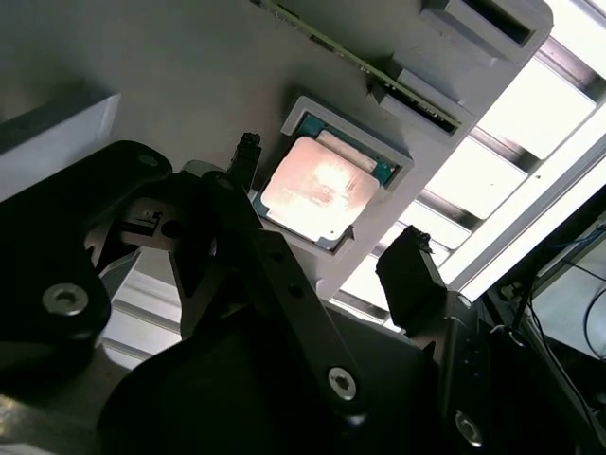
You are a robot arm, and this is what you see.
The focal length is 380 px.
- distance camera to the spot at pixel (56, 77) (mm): 158
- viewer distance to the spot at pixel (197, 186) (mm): 106
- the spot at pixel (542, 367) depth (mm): 95
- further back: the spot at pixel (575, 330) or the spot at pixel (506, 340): spot at pixel (575, 330)
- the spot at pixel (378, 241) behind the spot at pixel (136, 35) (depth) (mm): 50
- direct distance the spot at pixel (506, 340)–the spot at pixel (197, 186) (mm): 95
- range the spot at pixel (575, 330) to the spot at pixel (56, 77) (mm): 1538
